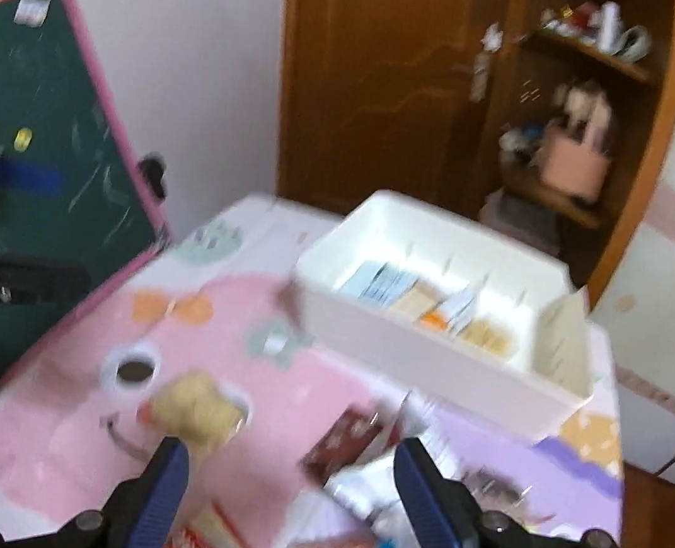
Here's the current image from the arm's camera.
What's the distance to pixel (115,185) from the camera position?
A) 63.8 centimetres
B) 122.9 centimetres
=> A) 63.8 centimetres
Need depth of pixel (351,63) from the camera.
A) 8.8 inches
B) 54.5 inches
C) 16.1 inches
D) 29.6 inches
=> B) 54.5 inches
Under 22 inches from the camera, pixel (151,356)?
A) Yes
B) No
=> A) Yes
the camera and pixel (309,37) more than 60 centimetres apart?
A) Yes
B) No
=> A) Yes
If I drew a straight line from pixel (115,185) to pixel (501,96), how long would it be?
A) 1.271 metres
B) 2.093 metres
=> A) 1.271 metres
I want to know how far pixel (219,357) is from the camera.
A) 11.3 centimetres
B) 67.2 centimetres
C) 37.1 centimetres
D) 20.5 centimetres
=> C) 37.1 centimetres
